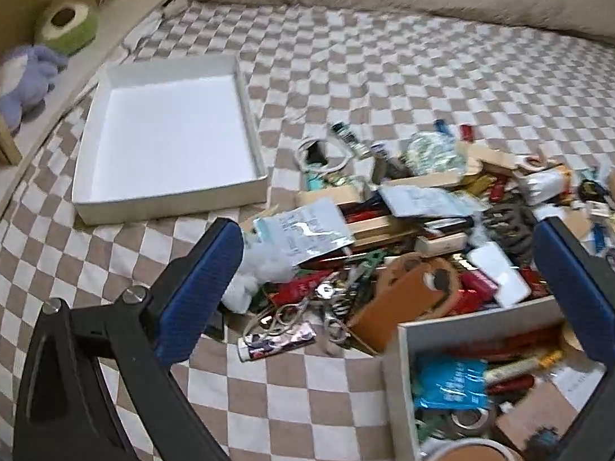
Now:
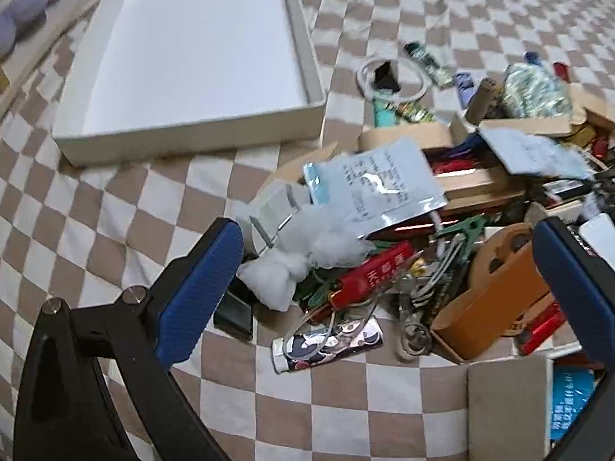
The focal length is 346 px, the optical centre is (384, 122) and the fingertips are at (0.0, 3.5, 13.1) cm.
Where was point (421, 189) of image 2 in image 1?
[336, 232]
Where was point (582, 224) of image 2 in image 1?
[471, 250]
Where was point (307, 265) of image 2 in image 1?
[257, 283]
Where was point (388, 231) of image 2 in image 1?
[314, 262]
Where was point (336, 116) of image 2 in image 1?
[279, 186]
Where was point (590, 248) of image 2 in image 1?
[477, 268]
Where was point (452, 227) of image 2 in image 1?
[359, 257]
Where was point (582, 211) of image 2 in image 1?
[469, 240]
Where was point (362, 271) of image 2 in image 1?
[295, 285]
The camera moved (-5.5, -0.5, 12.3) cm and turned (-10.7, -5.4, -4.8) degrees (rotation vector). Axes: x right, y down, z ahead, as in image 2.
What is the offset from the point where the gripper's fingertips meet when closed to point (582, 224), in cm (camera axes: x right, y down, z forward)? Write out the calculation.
Same point in image 1: (471, 250)
Lens distortion: too large to triangulate
Depth by eye ≈ 28.2 cm
Right of the camera ≈ 19.0 cm
Down from the camera ≈ 9.8 cm
Offset = (right, down, depth) - fingertips = (19.0, 9.8, 28.2) - (0.0, 3.5, 13.1) = (19.0, 6.3, 15.1) cm
Between the fingers? no
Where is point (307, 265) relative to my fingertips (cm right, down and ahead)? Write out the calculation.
Same point in image 1: (257, 283)
Lens distortion: too large to triangulate
Depth by eye ≈ 21.0 cm
Right of the camera ≈ -5.1 cm
Down from the camera ≈ 9.4 cm
Offset = (right, down, depth) - fingertips = (-5.1, 9.4, 21.0) - (0.0, 3.5, 13.1) = (-5.1, 5.9, 7.9) cm
Between the fingers? no
